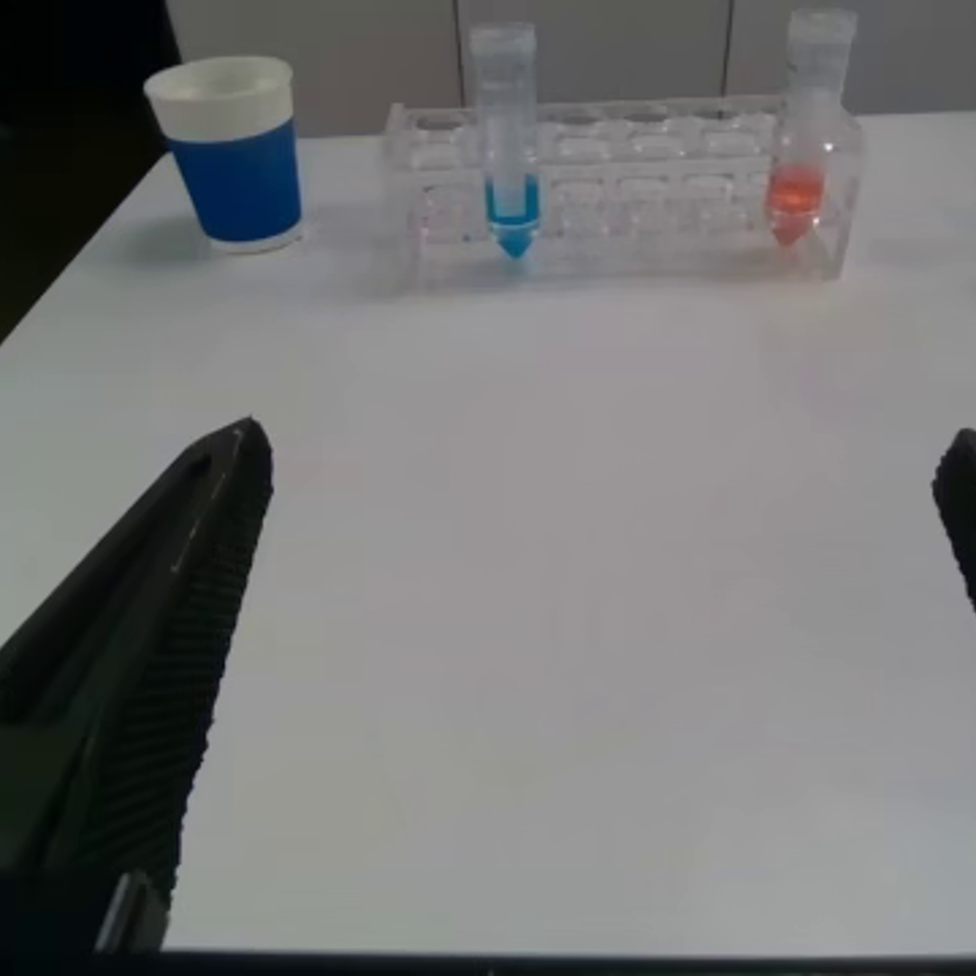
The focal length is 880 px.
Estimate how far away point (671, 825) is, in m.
0.237
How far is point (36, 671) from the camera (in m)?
0.078
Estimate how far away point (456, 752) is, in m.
0.258
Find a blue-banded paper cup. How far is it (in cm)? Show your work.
Pixel: (250, 180)
Opposite edges: (217, 61), (229, 250)
Apparent span = sqrt((229 - 217)^2 + (250 - 61)^2) = 189 px
Physical span: about 10.5 cm
Distance from the camera = focal length * physical span / apparent span = 880 * 10.5 / 189 = 48.9 cm
